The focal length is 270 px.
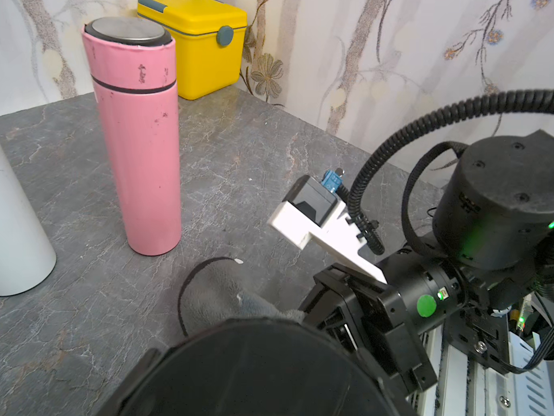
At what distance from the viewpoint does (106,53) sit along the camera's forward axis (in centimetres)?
17.6

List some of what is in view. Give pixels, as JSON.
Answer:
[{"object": "cloth", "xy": [222, 293]}]

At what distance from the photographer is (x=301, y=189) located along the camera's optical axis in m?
0.20

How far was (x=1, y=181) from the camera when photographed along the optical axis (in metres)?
0.20

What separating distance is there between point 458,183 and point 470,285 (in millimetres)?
78

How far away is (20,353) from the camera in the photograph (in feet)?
0.71

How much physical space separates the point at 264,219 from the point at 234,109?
0.34m

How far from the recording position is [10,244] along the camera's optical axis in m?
0.22

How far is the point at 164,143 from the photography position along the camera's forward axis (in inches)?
9.13

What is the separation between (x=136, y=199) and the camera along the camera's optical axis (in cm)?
25.7

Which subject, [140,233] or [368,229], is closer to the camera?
[368,229]

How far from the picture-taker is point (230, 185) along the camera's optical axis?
441 millimetres

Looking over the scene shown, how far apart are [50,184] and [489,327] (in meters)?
0.60

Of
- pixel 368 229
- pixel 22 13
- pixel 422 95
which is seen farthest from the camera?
pixel 422 95

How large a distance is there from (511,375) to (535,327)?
0.365 feet

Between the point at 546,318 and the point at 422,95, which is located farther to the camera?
the point at 422,95

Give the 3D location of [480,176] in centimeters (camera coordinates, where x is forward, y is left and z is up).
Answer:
(16.3, -11.7, 1.7)

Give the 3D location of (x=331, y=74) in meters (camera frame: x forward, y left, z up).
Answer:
(0.666, -0.129, 0.301)
